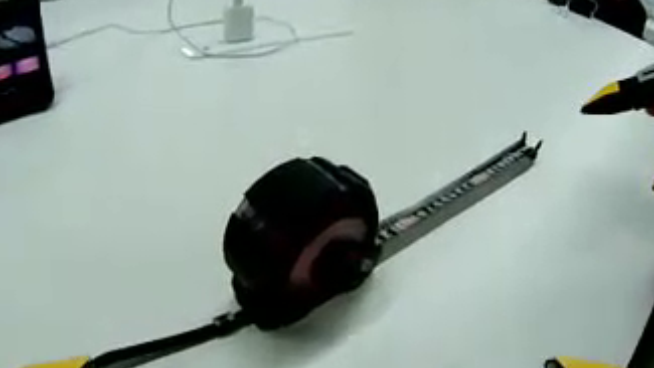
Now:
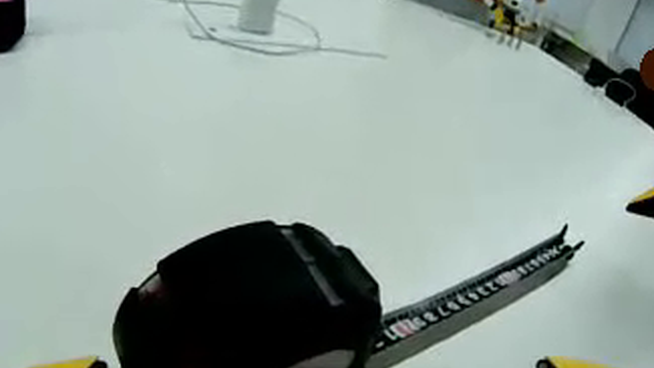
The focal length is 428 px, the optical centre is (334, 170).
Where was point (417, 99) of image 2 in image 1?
[388, 62]
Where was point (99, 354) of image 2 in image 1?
[207, 284]
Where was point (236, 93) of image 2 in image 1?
[242, 94]
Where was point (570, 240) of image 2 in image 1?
[530, 142]
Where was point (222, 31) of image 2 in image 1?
[214, 47]
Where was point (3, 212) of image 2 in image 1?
[104, 219]
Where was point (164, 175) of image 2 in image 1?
[211, 166]
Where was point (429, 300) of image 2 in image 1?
[420, 203]
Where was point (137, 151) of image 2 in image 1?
[186, 154]
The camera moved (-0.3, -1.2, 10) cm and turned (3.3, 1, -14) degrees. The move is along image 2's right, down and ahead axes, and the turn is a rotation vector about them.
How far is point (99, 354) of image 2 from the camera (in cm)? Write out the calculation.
In image 1: (207, 284)
Lens distortion: too large to triangulate
Estimated depth ~ 14.4 cm
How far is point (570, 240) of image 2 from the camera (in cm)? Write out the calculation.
In image 1: (530, 142)
Lens distortion: too large to triangulate
Estimated depth ~ 35.7 cm
